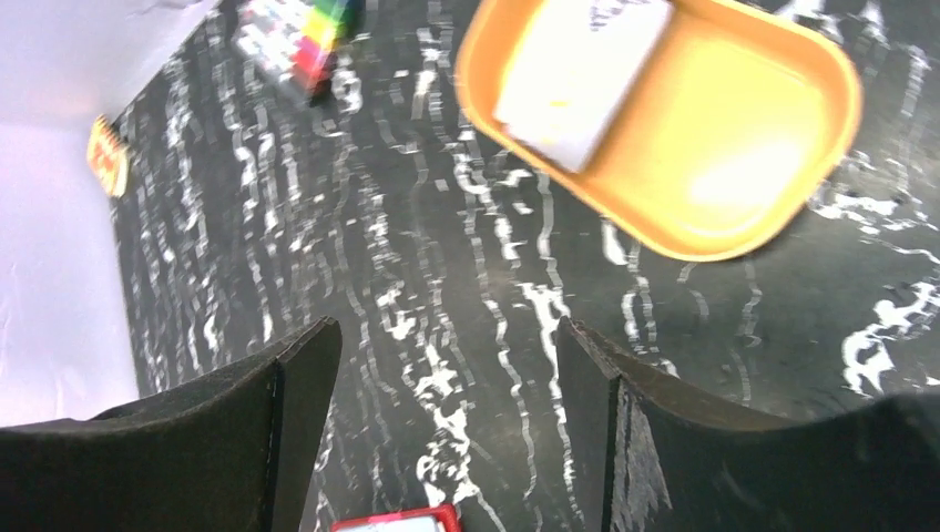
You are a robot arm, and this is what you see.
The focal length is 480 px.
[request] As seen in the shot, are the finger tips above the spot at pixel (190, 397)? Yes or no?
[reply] yes
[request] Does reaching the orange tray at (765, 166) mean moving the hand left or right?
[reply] right
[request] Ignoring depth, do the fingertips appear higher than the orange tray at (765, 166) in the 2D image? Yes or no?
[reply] no
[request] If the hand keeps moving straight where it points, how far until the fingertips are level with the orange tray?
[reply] 9.6 cm
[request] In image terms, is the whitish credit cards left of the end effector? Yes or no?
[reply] no
